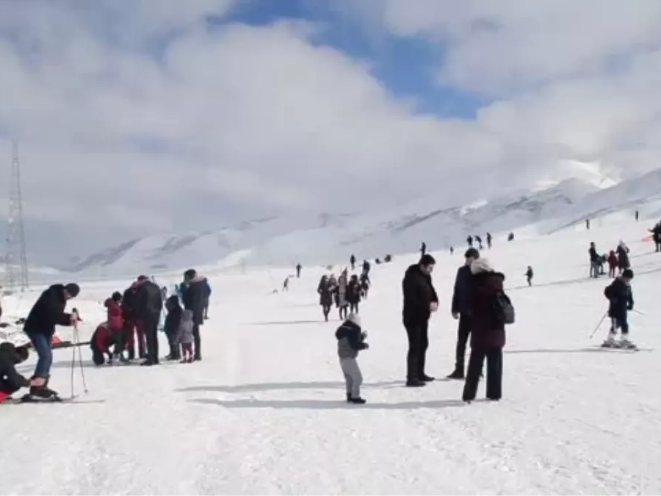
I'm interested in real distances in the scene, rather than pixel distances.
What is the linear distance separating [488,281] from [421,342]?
1.98 m

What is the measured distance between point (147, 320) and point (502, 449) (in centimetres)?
964

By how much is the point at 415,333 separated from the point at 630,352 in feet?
17.7

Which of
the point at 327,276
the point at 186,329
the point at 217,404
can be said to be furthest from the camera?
the point at 327,276

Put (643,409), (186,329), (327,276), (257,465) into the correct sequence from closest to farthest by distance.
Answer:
(257,465)
(643,409)
(186,329)
(327,276)

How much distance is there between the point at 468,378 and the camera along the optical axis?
8487mm

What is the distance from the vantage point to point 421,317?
1000 cm

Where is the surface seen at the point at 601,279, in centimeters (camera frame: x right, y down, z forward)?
(1254, 146, 3225)

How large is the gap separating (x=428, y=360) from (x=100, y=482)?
8.14m

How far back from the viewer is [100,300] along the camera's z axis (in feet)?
178

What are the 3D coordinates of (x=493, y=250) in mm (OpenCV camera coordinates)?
(12224, 225, 52870)

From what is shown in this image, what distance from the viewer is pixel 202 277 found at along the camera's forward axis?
16.5 metres

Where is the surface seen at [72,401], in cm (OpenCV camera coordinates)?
(-363, 216, 1026)

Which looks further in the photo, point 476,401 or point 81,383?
point 81,383

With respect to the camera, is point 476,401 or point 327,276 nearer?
point 476,401

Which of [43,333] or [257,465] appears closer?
[257,465]

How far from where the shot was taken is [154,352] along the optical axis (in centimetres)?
1440

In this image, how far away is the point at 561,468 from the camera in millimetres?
5684

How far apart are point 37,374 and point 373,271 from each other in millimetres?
44731

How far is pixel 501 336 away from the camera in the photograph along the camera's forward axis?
27.3ft

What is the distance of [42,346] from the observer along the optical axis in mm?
10528

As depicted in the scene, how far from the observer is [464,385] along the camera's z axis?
30.5 ft

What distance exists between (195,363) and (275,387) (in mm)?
4325
